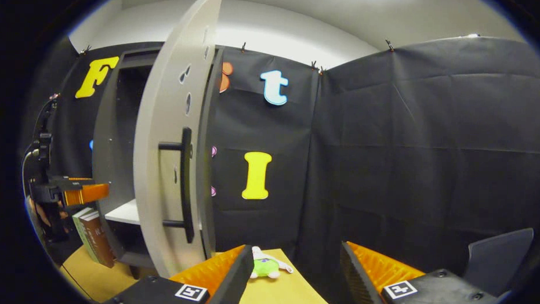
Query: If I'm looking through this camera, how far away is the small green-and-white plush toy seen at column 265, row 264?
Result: Around 539 mm
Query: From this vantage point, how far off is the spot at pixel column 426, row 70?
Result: Around 557 mm
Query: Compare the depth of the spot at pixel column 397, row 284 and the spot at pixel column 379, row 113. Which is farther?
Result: The spot at pixel column 379, row 113
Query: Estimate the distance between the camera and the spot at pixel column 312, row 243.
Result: Around 1012 mm
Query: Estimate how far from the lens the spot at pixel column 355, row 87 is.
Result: Around 937 mm
